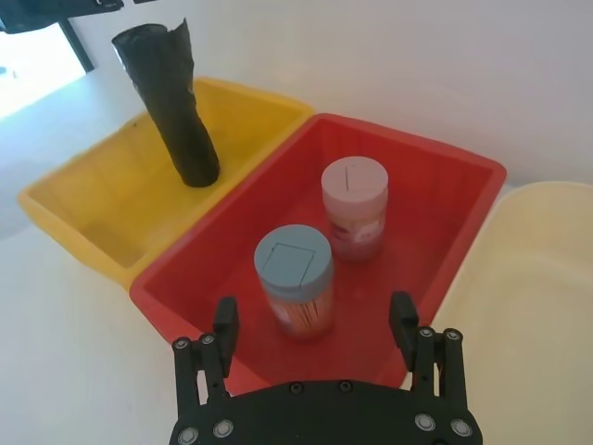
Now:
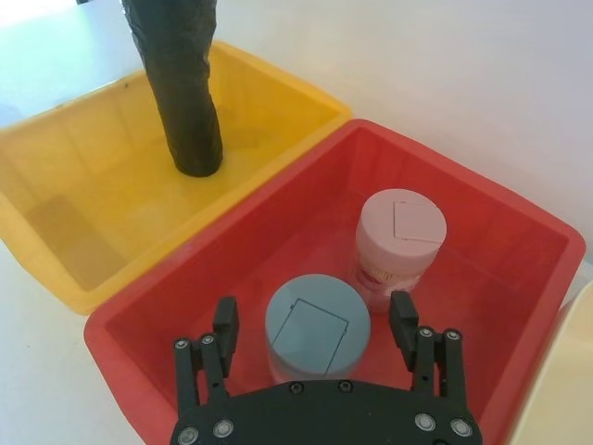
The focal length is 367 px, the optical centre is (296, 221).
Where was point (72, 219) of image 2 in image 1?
[109, 235]
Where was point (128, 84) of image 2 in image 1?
[136, 124]
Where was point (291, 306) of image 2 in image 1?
[272, 248]
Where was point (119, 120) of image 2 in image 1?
[134, 153]
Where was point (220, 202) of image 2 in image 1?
[216, 193]
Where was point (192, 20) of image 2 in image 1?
[174, 63]
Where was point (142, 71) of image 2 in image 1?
[145, 111]
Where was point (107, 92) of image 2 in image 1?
[121, 132]
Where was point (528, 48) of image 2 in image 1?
[439, 31]
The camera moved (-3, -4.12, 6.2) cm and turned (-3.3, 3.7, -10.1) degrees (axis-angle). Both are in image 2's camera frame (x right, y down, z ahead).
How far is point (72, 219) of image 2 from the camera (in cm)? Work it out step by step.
In image 1: (109, 235)
Lens distortion: small
Corrected for the turn = (109, 235) rotated by (3.3, -3.7, 10.1) degrees = (80, 178)
Shift in y = 178 − 219 = -41 px
Pixels from centre = 178 − 221 = -43 px
Depth = (focal length × move down − pixels from centre × move ahead) ÷ shift = (367 × (-4.12) − (-43) × 6.2) ÷ (-41) = (-1512.04 − (-266.6)) ÷ (-41) = -1245.44 ÷ (-41) = 30.4 cm
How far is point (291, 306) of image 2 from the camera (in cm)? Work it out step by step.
In image 1: (272, 248)
Lens distortion: small
Corrected for the turn = (272, 248) rotated by (3.3, -3.7, 10.1) degrees = (246, 220)
Shift in y = 220 − 306 = -86 px
Pixels from centre = 220 − 221 = -1 px
Depth = (focal length × move down − pixels from centre × move ahead) ÷ shift = (367 × (-4.12) − (-1) × 6.2) ÷ (-86) = (-1512.04 − (-6.2)) ÷ (-86) = -1505.84 ÷ (-86) = 17.5 cm
